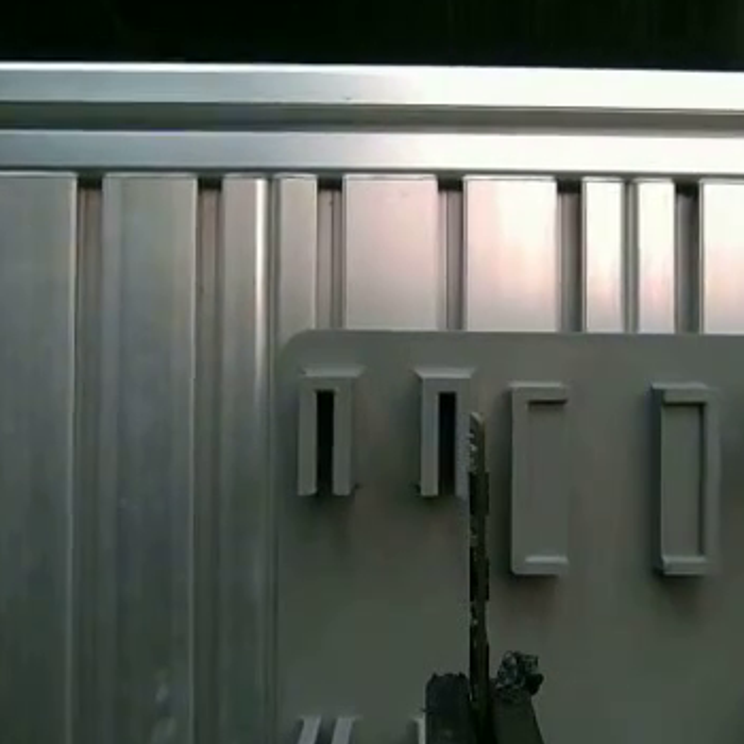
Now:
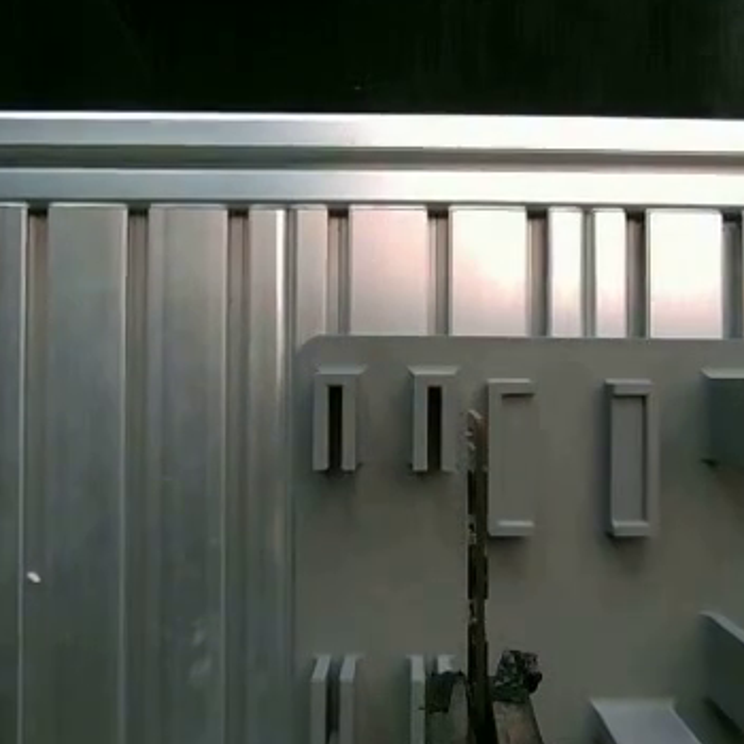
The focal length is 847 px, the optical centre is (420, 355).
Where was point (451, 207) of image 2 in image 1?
[466, 176]
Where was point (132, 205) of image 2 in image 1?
[83, 174]
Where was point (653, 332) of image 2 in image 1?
[707, 327]
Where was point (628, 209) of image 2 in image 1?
[677, 179]
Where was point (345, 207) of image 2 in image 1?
[338, 176]
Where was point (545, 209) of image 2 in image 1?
[578, 179]
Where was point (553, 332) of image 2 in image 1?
[588, 327]
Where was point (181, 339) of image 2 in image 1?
[141, 334]
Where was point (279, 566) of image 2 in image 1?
[258, 609]
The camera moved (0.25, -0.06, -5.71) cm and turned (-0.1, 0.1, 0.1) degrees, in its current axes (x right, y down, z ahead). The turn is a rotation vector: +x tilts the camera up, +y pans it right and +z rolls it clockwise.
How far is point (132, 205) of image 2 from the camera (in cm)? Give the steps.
Match in image 1: (83, 174)
Lens distortion: small
Corrected for the turn = (83, 174) rotated by (0.1, -0.1, -0.1) degrees = (81, 173)
Disparity in x = 81 - 132 = -51 px
Pixels from centre = 81 - 420 = -339 px
Depth = (focal length * move right - pixels from centre * move ahead) / disparity = (847 * 0.25 - (-339) * (-5.71)) / (-51) = (211.75 - 1935.69) / (-51) = -1723.94 / (-51) = 33.8 cm
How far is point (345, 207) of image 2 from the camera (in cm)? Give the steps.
Match in image 1: (338, 176)
Lens distortion: small
Corrected for the turn = (338, 176) rotated by (0.1, -0.1, -0.1) degrees = (336, 175)
Disparity in y = 175 - 207 = -32 px
Pixels from centre = 175 - 355 = -180 px
Depth = (focal length * move down - pixels from centre * move ahead) / disparity = (847 * (-0.06) - (-180) * (-5.71)) / (-32) = (-50.82 - 1027.8) / (-32) = -1078.62 / (-32) = 33.7 cm
